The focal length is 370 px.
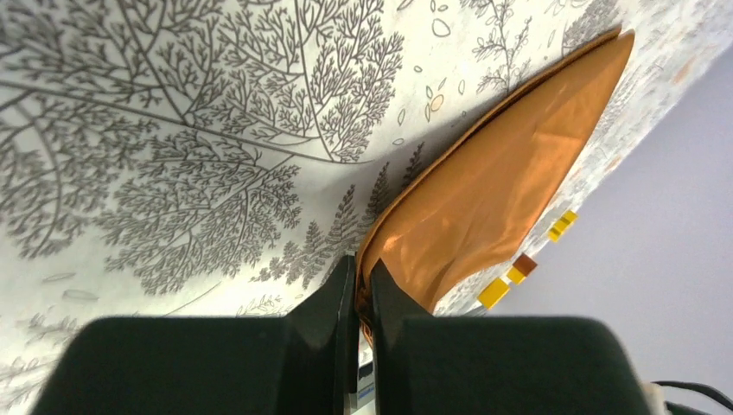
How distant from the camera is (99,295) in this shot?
0.326 ft

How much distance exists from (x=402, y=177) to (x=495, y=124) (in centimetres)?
5.6

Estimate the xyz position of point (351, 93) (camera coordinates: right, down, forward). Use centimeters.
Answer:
(-0.5, -3.6, 11.2)

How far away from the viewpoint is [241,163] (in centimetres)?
10.2

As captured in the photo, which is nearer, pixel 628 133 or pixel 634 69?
pixel 634 69

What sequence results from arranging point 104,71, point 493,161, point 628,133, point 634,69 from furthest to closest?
point 628,133, point 634,69, point 493,161, point 104,71

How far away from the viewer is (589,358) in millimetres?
32

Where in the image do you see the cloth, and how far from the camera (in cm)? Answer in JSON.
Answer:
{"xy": [493, 191], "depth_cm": 20.3}

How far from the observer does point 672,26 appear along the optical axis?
30.4cm

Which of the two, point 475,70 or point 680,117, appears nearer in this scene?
point 475,70

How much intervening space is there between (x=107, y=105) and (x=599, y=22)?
23.3 centimetres

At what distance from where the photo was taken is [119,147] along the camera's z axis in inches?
3.04

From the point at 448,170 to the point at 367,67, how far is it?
7.6 centimetres

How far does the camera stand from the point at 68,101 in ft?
0.217

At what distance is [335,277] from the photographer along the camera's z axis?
114 millimetres

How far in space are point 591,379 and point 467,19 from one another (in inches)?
4.87

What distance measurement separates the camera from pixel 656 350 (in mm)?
731

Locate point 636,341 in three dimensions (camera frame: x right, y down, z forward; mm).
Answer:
(548, 264, 750)
